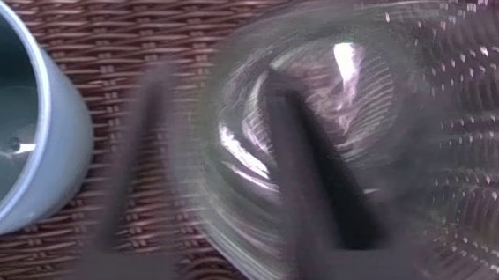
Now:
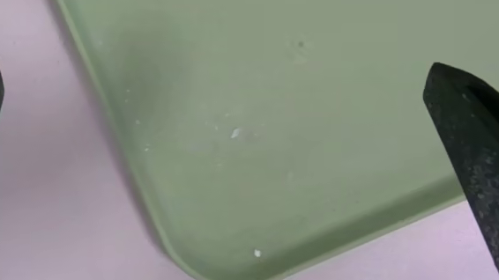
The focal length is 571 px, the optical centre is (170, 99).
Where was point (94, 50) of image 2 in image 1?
out of view
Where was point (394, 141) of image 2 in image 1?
out of view
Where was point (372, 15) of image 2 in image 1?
out of view
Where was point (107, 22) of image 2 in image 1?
out of view
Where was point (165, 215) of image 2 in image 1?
out of view
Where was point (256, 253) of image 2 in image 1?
out of view
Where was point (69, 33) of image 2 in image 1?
out of view
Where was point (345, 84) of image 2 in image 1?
out of view
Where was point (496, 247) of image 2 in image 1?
on the gripper
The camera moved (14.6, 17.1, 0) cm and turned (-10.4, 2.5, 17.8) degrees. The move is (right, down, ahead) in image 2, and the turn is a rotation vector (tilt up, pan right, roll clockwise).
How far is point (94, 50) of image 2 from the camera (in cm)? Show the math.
Same point in image 1: out of view, so can't triangulate
Depth by eye ≈ 25.1 cm
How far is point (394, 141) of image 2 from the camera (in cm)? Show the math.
Same point in image 1: out of view, so can't triangulate
Depth by eye ≈ 24.7 cm
